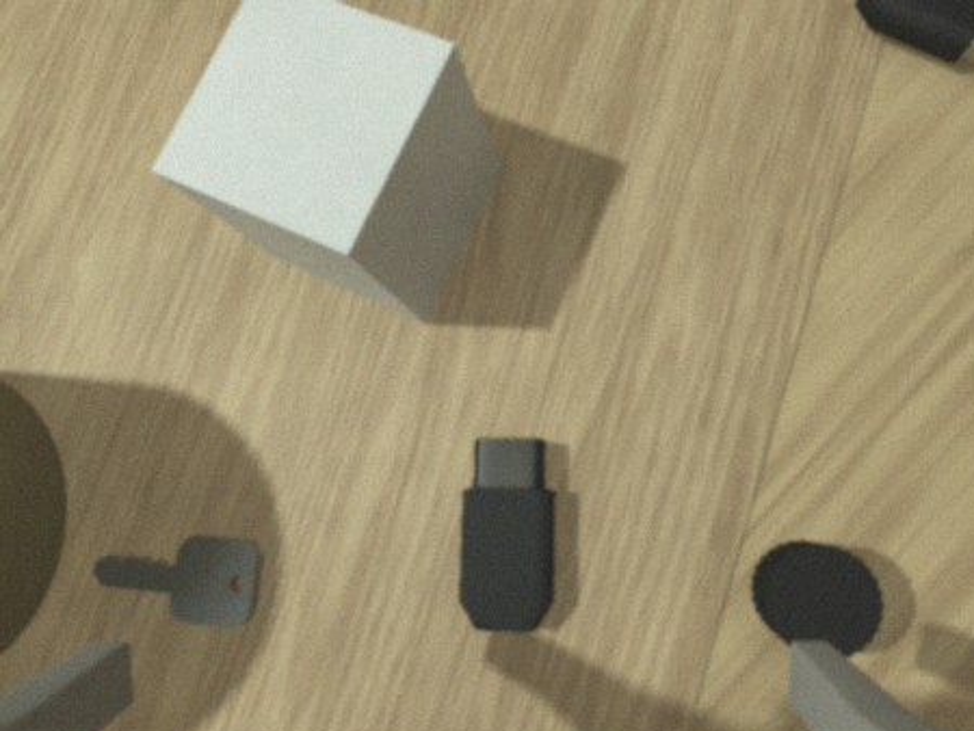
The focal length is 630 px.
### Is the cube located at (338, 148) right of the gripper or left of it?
left

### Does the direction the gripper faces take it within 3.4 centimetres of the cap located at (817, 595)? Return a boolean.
False

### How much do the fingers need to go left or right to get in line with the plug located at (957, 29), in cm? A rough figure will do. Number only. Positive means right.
11

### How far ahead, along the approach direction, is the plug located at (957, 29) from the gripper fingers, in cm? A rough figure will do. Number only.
6

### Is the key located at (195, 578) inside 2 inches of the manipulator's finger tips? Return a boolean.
False

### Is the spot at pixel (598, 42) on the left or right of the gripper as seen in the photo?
right

